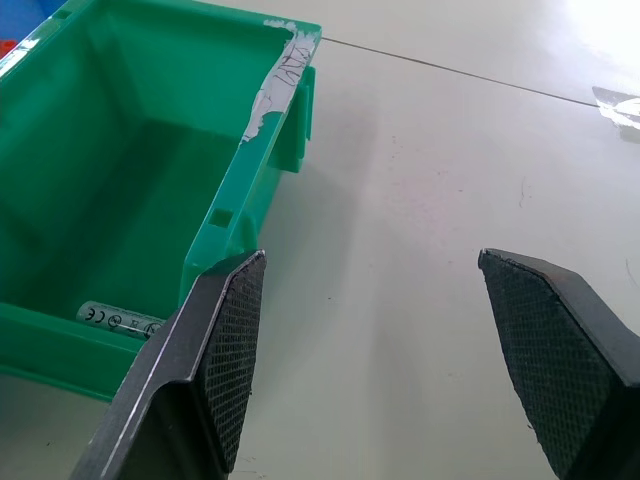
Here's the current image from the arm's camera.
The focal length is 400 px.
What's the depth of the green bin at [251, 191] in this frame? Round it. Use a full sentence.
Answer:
The picture puts the green bin at [251, 191] at a depth of 13 cm.
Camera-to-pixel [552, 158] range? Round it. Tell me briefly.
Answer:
Pixel [552, 158] is at a depth of 26 cm.
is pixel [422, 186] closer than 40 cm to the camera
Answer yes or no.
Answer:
Yes
